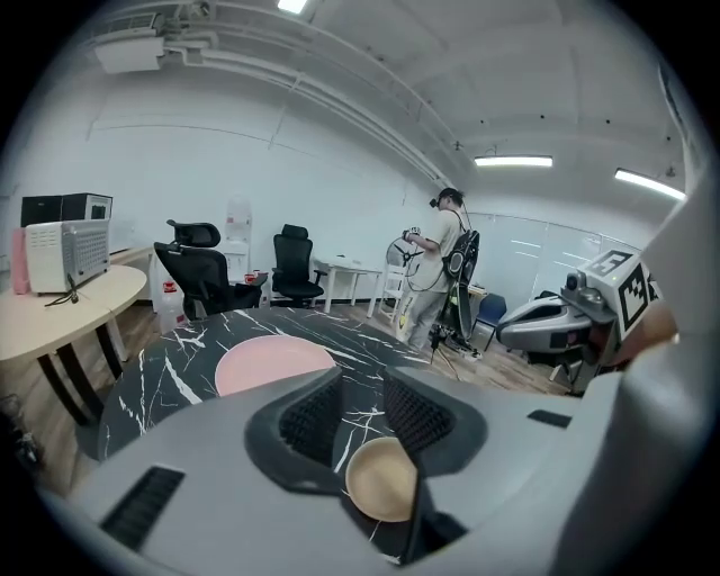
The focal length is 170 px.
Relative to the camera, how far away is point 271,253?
1954 millimetres

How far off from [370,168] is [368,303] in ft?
7.820

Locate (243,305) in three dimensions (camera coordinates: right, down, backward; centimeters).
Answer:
(-88.7, 14.0, -113.7)

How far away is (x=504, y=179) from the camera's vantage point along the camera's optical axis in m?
2.584

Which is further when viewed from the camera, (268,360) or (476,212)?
(476,212)

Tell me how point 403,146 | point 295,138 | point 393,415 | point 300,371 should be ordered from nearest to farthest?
1. point 393,415
2. point 300,371
3. point 295,138
4. point 403,146

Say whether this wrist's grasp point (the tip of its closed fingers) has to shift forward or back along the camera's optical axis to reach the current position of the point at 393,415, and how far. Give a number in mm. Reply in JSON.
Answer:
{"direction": "back", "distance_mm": 27}

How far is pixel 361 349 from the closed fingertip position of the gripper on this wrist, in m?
0.416

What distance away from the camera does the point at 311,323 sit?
0.590 m

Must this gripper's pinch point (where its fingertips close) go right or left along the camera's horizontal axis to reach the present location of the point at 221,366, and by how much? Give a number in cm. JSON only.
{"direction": "left", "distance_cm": 28.1}

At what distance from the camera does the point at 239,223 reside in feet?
5.019

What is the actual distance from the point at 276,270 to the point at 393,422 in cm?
182.7

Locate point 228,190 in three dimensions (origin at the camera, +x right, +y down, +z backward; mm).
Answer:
(-1464, -1078, -1457)

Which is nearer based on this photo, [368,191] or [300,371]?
[300,371]

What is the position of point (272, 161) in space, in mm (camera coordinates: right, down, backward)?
(-1057, -1522, -1637)

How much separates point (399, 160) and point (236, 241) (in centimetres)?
309.2

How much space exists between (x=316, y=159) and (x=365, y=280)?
80.09 inches

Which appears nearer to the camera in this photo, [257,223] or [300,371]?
[300,371]

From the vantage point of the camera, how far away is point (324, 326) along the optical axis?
590 millimetres

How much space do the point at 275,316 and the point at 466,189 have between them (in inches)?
177.57

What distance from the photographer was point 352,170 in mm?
2285

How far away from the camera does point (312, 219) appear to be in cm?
214.9

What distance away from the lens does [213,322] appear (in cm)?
42.8

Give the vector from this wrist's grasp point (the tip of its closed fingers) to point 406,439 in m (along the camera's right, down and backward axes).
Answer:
(0.016, 0.026, 0.041)

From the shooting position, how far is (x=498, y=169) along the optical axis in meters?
2.595

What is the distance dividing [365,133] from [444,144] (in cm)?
149.1

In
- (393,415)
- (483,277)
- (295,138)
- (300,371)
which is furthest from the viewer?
(483,277)
